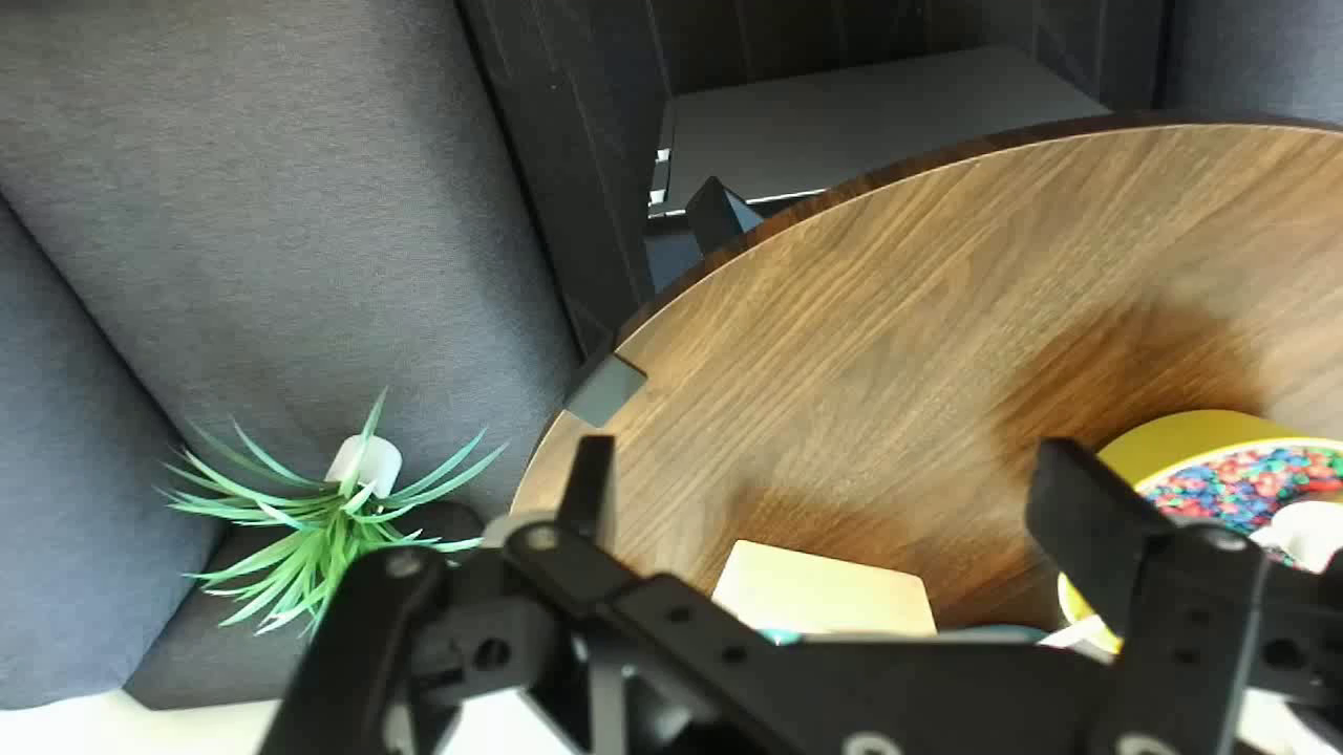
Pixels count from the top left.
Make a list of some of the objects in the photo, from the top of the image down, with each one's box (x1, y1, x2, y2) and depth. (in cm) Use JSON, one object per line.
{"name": "gray sofa", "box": [0, 0, 578, 708], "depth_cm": 105.6}
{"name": "green potted plant", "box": [159, 390, 507, 634], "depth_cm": 128.2}
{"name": "yellow bowl", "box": [1058, 410, 1343, 652], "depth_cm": 41.7}

